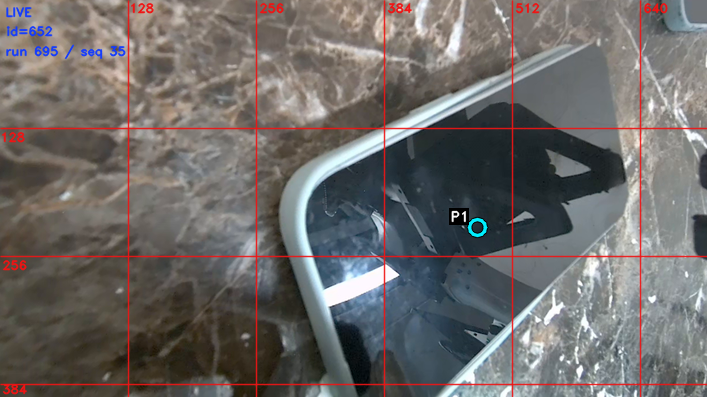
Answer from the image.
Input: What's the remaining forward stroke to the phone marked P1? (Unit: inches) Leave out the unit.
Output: 1.3
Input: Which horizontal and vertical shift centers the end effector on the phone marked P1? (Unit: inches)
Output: 1.7 right and 0.7 up
